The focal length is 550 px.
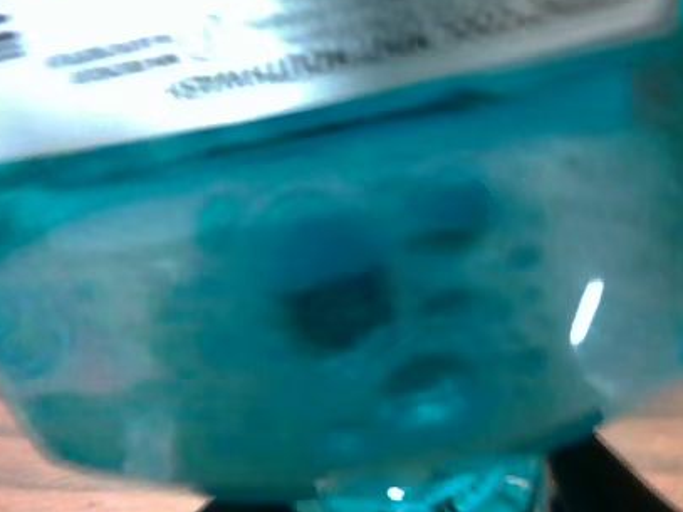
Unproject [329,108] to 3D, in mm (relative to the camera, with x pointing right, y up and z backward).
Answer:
(-1, 19, -70)

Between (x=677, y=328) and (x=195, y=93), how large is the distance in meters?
0.08

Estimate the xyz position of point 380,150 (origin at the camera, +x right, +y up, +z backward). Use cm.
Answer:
(0.5, 1.4, -7.1)

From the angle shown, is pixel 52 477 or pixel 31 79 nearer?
pixel 31 79

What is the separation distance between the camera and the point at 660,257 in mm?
76

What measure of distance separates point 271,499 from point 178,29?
57 mm

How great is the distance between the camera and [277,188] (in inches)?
2.88

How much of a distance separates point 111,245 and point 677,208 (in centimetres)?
8.0

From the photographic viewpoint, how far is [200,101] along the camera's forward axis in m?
0.07

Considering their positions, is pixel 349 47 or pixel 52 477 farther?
pixel 52 477

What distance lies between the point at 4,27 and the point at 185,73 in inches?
0.85

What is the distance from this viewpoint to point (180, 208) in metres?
0.08

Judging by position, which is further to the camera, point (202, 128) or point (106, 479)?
point (106, 479)

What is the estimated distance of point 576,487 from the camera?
0.207ft

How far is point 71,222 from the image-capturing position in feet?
0.26

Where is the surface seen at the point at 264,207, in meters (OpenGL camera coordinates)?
(-0.010, 0.006, -0.074)

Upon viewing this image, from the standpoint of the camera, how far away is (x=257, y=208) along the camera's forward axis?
0.07 m

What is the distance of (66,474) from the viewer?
4.30 inches

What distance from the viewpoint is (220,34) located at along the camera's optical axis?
68 millimetres
